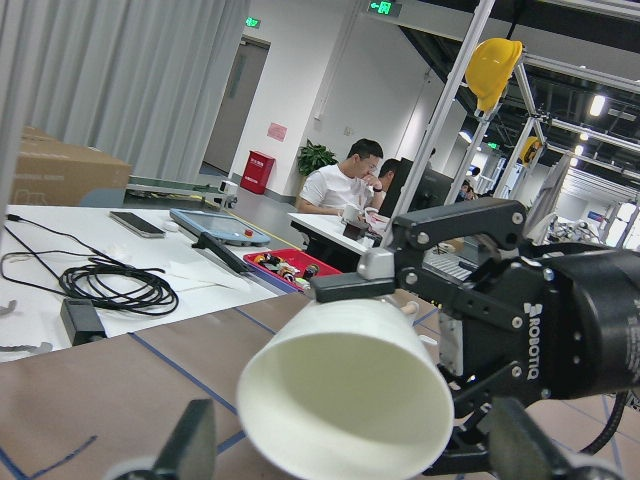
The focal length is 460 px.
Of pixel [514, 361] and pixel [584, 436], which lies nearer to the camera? pixel [514, 361]
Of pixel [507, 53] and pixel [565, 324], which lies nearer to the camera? pixel [565, 324]
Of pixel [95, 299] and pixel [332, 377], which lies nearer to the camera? pixel [332, 377]
